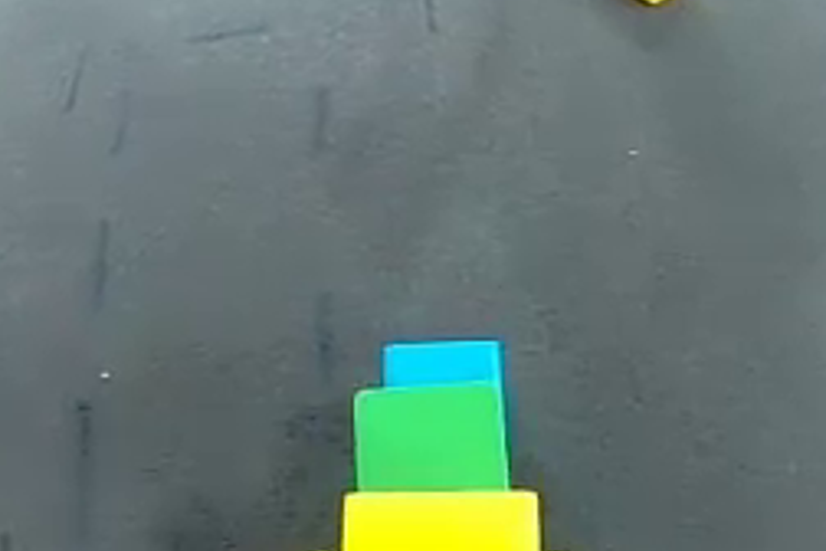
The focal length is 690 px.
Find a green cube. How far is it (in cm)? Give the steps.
Position in the image: (424, 437)
Endpoints: (355, 437), (503, 437)
Span in the image = 503 − 355 = 148 px
Actual span ≈ 3.0 cm
Depth = focal length × actual span / span in the image = 690 × 3.0 / 148 = 14.0 cm
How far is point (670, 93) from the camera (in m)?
0.25
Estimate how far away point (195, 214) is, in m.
0.24
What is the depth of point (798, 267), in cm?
21.6
